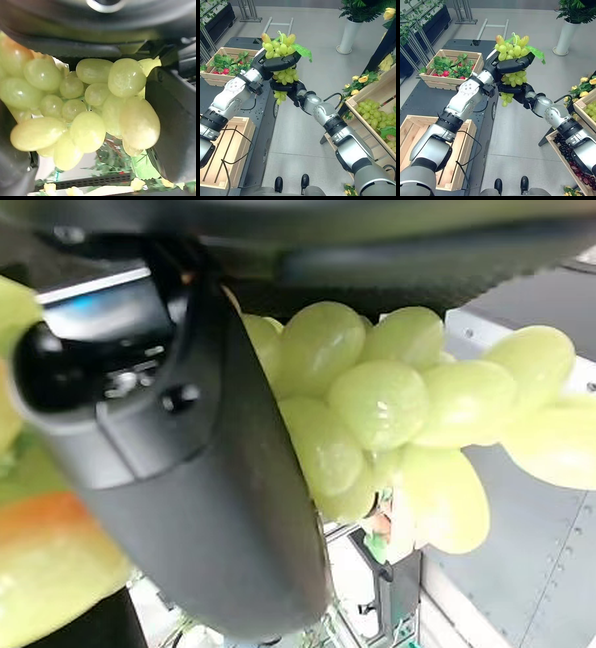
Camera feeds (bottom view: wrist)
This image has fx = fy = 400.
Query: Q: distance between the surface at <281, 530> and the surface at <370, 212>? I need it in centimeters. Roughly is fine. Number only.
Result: 5
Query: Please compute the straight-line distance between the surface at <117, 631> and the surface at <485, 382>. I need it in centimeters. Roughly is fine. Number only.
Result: 11
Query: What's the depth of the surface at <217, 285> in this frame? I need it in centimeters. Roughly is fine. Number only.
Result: 6
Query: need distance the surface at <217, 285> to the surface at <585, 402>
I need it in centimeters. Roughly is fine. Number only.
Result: 11
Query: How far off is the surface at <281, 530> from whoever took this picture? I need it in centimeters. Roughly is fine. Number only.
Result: 7
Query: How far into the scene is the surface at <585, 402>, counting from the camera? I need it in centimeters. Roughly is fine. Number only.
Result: 11
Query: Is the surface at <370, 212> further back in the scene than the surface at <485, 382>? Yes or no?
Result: No.
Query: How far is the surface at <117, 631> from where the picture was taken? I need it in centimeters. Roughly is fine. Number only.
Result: 10
